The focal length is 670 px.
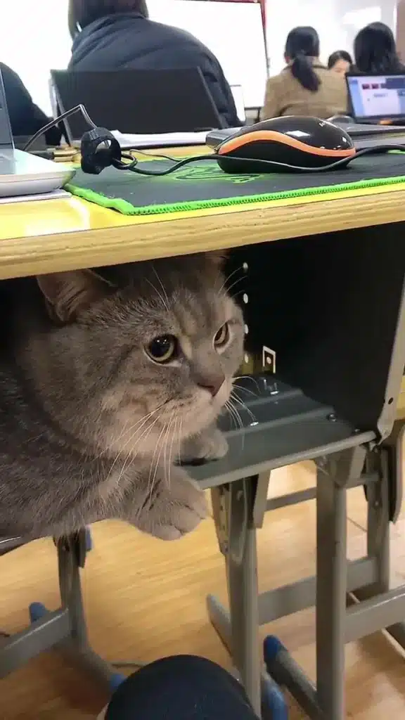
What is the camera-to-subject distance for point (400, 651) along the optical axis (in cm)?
133

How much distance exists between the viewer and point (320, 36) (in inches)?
98.6

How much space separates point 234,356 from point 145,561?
3.01ft

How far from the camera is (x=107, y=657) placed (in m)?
1.33

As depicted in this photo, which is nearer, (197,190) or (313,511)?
(197,190)

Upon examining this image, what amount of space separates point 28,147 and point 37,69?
3.60ft

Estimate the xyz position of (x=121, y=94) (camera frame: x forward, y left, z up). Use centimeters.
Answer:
(158, 19, 63)

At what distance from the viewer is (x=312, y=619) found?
1421mm

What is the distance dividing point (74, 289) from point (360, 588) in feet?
3.42

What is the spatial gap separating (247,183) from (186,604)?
109 centimetres

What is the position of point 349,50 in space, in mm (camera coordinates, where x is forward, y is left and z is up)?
(2576, -569, 1197)

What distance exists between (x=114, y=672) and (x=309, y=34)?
2.20m

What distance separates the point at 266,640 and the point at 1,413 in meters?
0.82

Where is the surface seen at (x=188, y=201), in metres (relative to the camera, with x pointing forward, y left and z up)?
(0.54, 0.01, 0.13)

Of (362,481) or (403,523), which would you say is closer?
(362,481)

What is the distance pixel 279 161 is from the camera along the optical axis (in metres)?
0.73

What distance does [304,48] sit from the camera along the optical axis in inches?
94.6

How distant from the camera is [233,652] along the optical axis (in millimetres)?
1073

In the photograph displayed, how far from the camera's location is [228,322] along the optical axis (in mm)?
836

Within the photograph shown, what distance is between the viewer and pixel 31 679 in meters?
1.30

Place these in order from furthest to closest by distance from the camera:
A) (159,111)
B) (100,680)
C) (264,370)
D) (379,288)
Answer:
(159,111) → (100,680) → (264,370) → (379,288)

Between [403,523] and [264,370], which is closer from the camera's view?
[264,370]

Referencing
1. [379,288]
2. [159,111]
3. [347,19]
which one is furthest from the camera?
[347,19]
